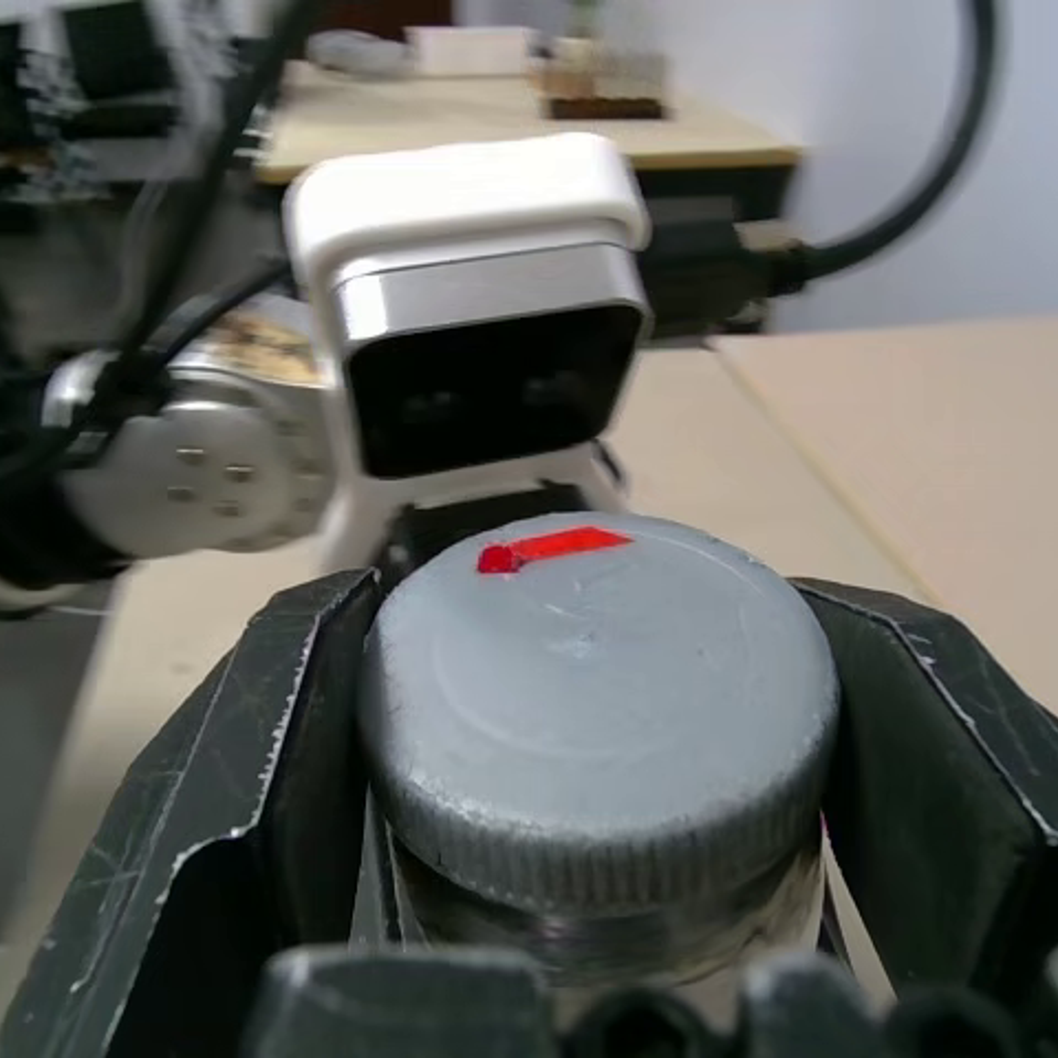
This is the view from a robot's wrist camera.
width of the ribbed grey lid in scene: 1.7 inches
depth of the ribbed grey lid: 3.2 inches
